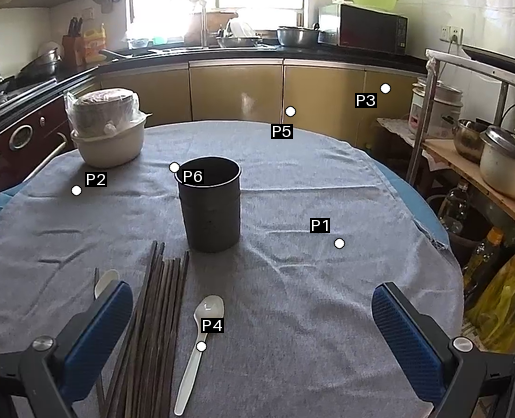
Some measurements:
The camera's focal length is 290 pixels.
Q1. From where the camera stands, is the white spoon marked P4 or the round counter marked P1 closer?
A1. The white spoon

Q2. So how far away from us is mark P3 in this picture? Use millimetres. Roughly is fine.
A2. 1300mm

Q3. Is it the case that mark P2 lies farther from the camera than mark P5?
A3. No

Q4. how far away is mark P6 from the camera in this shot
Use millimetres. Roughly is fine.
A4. 579mm

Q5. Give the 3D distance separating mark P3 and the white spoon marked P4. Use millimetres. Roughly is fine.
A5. 1475mm

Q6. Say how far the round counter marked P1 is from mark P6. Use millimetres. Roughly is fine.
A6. 369mm

